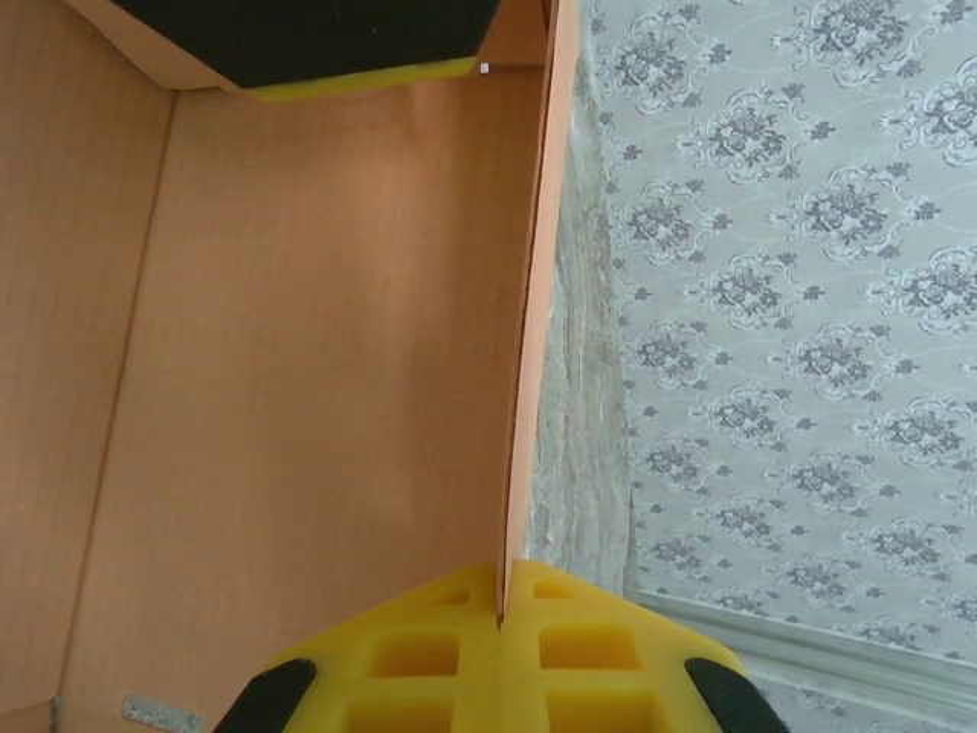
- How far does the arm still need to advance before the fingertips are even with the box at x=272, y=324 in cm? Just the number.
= 6
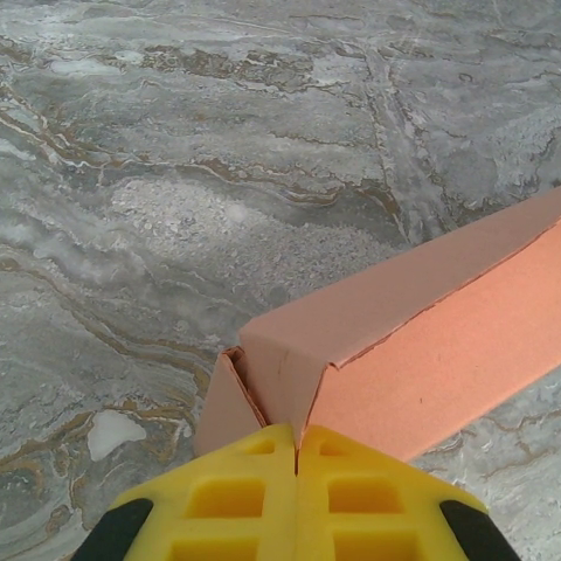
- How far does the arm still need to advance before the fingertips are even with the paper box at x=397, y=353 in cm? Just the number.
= 4
